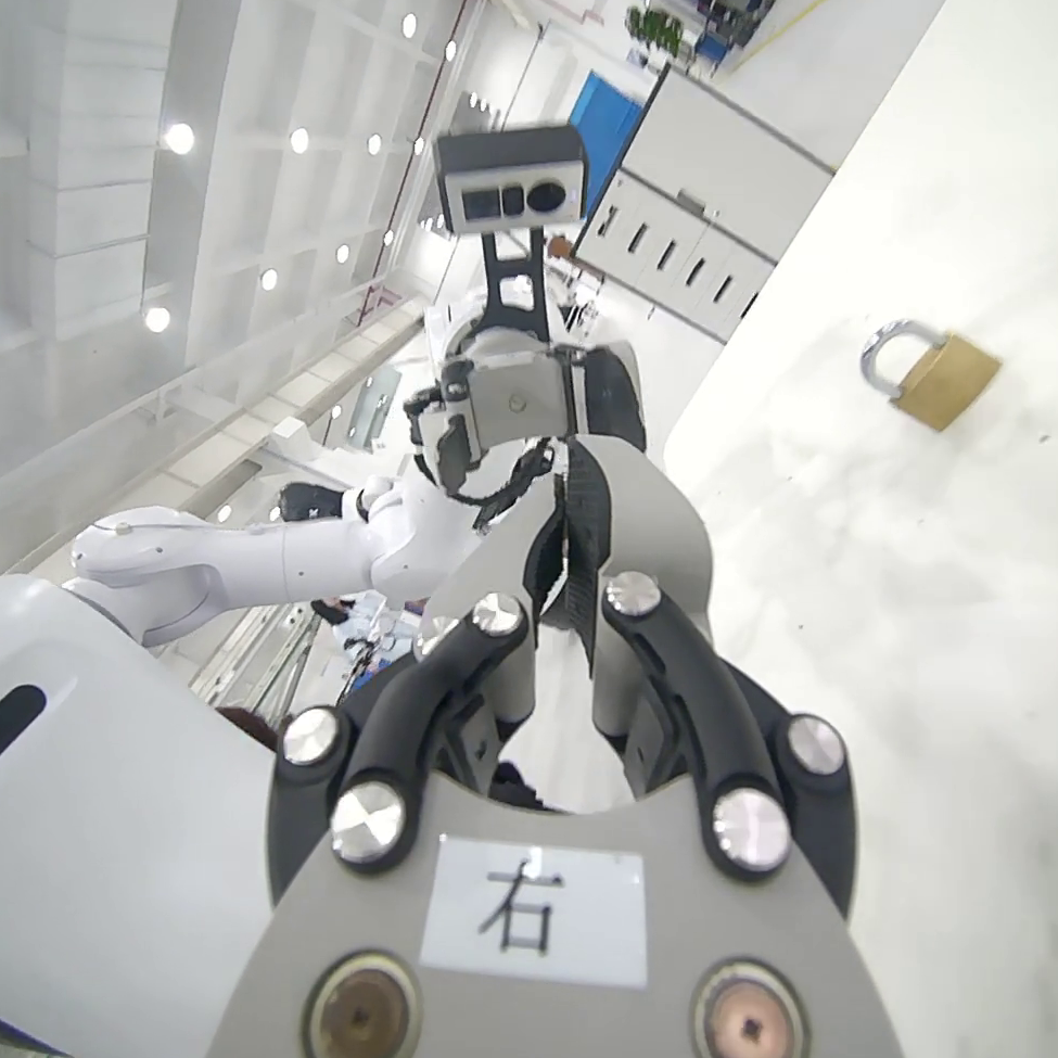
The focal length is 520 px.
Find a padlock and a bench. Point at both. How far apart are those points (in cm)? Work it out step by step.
Padlock: pixel (930, 375), depth ≈ 25.5 cm
Bench: pixel (1033, 633), depth ≈ 18.6 cm
Gap across the image ≈ 11.0 cm
Depth gap = 25.5 - 18.6 = 6.9 cm
Straight-line distance = √(gap across the image² + depth gap²) = √(11.0² + 6.9²) = 13.0 cm
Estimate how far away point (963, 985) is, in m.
0.153
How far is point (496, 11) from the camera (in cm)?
585.9
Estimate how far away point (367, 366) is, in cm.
639.5
